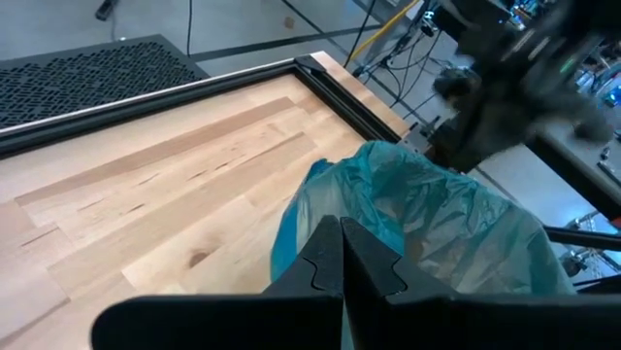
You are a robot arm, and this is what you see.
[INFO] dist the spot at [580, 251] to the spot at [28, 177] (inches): 110.0
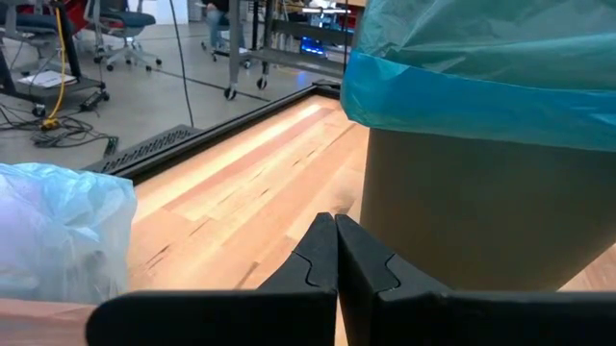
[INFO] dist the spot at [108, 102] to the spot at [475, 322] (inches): 131.6
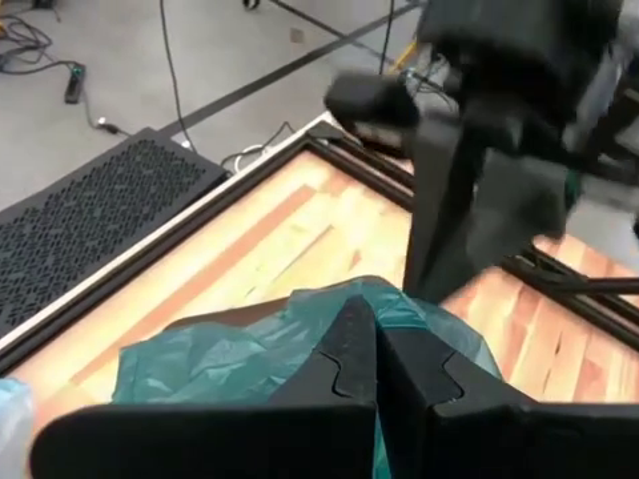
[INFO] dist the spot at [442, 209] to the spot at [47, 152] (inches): 80.9
